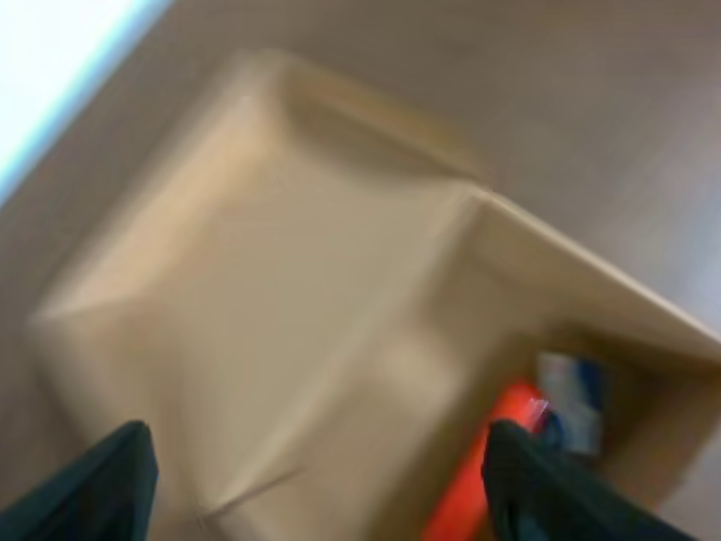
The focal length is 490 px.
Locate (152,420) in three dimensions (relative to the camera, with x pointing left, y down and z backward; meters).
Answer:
(0.106, 0.076, -0.240)

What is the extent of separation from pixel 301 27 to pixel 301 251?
23.0cm

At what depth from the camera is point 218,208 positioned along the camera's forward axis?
28.3 centimetres

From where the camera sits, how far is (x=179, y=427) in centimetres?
23.5

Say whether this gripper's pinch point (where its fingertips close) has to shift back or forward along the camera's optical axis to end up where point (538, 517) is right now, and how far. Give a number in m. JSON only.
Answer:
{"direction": "back", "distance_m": 0.019}

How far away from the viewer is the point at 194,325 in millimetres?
257

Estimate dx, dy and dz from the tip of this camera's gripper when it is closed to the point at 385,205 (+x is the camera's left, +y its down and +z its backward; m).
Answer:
(-0.020, -0.066, -0.148)

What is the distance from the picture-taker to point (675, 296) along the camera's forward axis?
300 mm

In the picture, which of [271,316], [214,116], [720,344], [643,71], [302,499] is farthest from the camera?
[643,71]

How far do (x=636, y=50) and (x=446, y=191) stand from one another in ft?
0.679

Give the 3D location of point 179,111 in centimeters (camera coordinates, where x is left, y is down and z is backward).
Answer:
(14.9, -13.0, -39.0)

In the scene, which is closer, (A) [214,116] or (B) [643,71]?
(A) [214,116]

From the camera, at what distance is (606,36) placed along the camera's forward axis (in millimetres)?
342

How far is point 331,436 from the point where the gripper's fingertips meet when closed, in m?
0.231

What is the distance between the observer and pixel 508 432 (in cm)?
8.8

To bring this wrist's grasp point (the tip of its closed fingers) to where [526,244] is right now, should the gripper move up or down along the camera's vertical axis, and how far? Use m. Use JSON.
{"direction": "up", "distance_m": 0.047}

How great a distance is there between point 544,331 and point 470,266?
0.195 ft

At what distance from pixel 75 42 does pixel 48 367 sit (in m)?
0.272

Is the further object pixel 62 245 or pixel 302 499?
pixel 62 245

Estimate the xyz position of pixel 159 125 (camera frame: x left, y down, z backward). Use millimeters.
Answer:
(166, -120, -391)

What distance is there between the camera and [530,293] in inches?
12.24

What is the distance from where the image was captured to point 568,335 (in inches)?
11.98

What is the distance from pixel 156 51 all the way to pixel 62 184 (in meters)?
0.140

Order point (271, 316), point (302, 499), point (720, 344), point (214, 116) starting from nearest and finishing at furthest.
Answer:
point (720, 344), point (271, 316), point (214, 116), point (302, 499)

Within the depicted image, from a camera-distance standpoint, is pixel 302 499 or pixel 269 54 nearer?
pixel 302 499

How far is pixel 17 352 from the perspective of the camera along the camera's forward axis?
36.7cm

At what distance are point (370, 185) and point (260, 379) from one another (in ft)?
0.363
